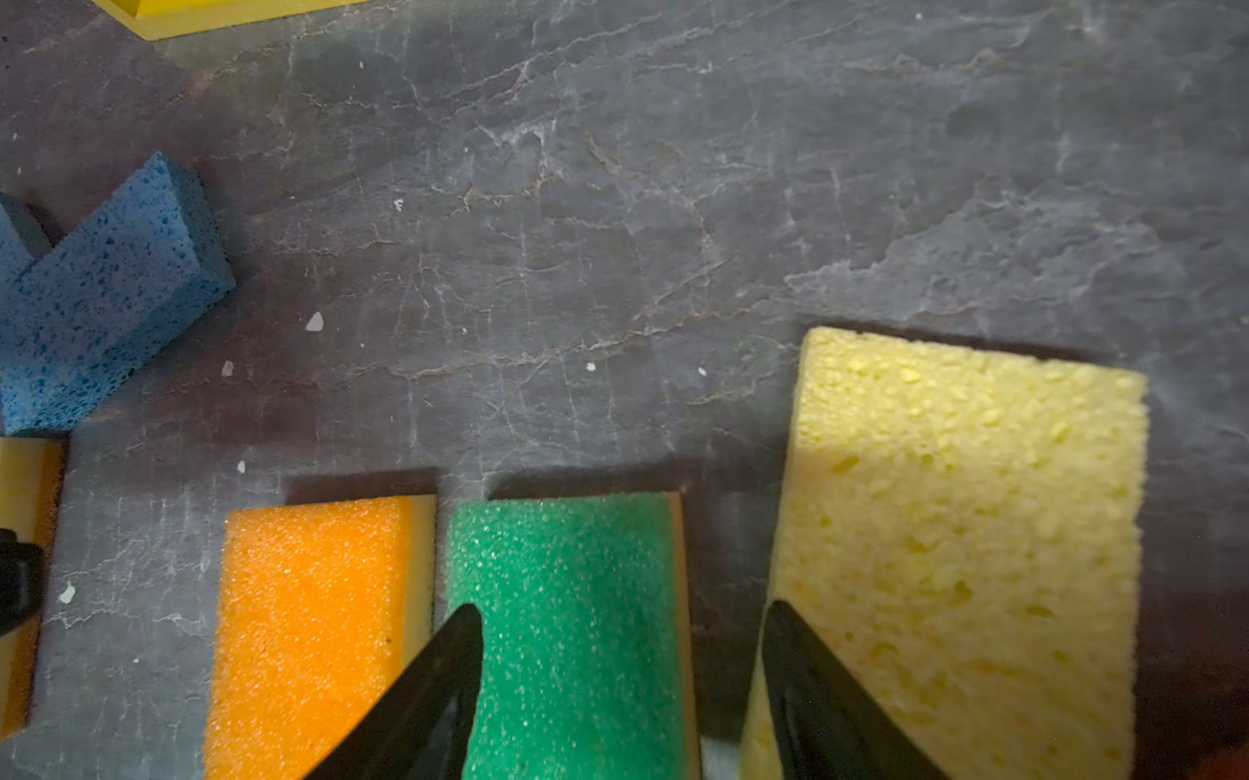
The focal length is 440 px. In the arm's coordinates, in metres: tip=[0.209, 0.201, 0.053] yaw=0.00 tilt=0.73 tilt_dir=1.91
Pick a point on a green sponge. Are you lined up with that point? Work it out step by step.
Green sponge: pixel (570, 570)
Where the gripper would land if lowered vertically: (635, 601)
Offset right in the image ~ -0.019 m
Offset up in the image ~ 0.007 m
Image right, in the arm's axes = (cos(yaw), sin(yaw)) = (cos(0.00), sin(0.00)) = (1.000, 0.000)
Image up, in the arm's axes = (-sin(yaw), cos(yaw)) = (0.000, 1.000)
Move = offset right * image right + offset up * image up = -0.019 * (1.000, 0.000) + 0.007 * (0.000, 1.000) = (-0.019, 0.007) m
Goal = tip + move = (0.209, 0.201) + (-0.019, 0.007) = (0.190, 0.208) m
Distance to move = sqrt((-0.019)**2 + 0.007**2) = 0.02025 m
Lined up (within 0.02 m)? 0.02025 >= 0.02, so no
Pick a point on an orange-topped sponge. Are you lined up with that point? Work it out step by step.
Orange-topped sponge: pixel (327, 570)
Where the gripper would land if lowered vertically: (635, 601)
Offset right in the image ~ -0.101 m
Offset up in the image ~ 0.003 m
Image right, in the arm's axes = (cos(yaw), sin(yaw)) = (cos(0.00), sin(0.00)) = (1.000, 0.000)
Image up, in the arm's axes = (-sin(yaw), cos(yaw)) = (0.000, 1.000)
Move = offset right * image right + offset up * image up = -0.101 * (1.000, 0.000) + 0.003 * (0.000, 1.000) = (-0.101, 0.003) m
Goal = tip + move = (0.209, 0.201) + (-0.101, 0.003) = (0.108, 0.204) m
Distance to move = sqrt((-0.101)**2 + 0.003**2) = 0.101 m
Lined up (within 0.02 m)? 0.101 >= 0.02, so no
